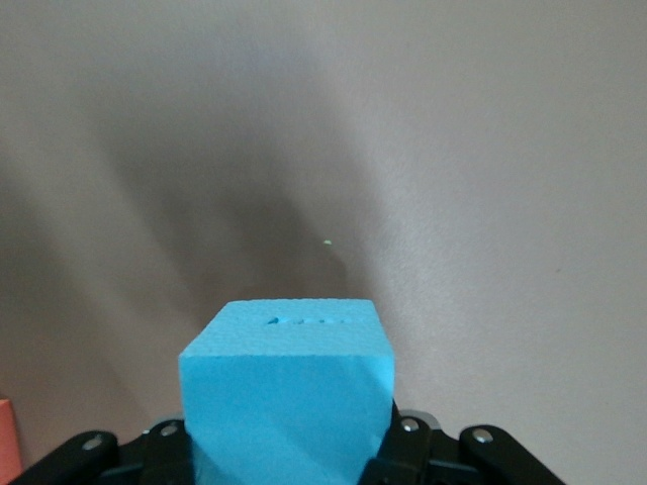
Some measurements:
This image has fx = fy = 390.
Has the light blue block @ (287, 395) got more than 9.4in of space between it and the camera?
No

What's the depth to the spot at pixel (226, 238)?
20.2cm

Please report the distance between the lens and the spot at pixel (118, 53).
19.3cm

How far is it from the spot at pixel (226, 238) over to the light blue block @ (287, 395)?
11.3cm

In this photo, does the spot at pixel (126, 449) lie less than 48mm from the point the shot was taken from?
No

